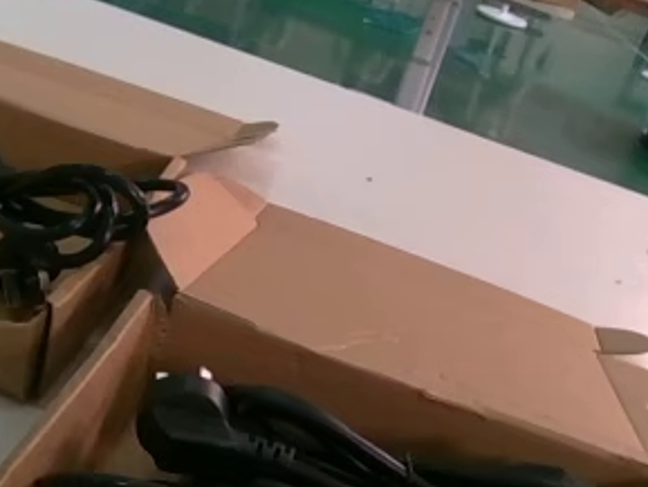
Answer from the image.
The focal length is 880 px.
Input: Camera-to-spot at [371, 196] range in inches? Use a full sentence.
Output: From where the picture was taken, the spot at [371, 196] is about 26.1 inches away.
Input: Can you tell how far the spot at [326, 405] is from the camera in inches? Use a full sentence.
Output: The spot at [326, 405] sits 15.6 inches from the camera.
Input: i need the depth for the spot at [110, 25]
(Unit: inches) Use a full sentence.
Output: The depth of the spot at [110, 25] is 32.6 inches.
